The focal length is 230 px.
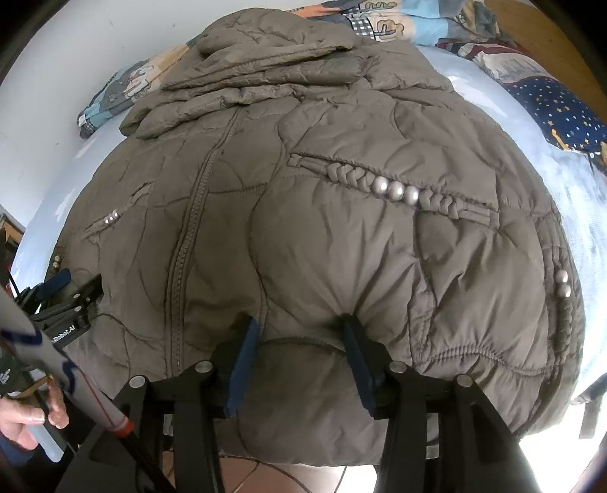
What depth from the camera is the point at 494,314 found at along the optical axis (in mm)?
93

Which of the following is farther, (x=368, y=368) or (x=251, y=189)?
(x=251, y=189)

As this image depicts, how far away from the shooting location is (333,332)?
4.52 inches

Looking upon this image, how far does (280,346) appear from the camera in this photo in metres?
0.116

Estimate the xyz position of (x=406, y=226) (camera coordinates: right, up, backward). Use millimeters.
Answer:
(60, 19, -121)

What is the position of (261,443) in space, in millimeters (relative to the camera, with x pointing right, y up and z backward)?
(-21, -102, -99)

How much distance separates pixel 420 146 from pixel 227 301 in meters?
0.160

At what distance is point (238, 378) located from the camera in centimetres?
7.8

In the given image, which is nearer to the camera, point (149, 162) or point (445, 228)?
point (445, 228)

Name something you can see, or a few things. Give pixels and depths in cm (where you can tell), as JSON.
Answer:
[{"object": "zipper", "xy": [190, 228], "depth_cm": 14.7}, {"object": "dark blue starred pillow", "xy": [558, 106]}]

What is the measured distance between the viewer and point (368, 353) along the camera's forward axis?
84mm

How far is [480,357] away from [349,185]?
0.128m

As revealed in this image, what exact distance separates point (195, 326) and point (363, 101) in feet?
0.738

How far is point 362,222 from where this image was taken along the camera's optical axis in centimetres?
12.4

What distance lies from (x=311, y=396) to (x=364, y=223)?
96 mm

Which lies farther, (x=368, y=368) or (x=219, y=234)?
(x=219, y=234)

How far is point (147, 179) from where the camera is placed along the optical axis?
0.188 meters

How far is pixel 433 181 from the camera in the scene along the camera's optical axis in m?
0.118
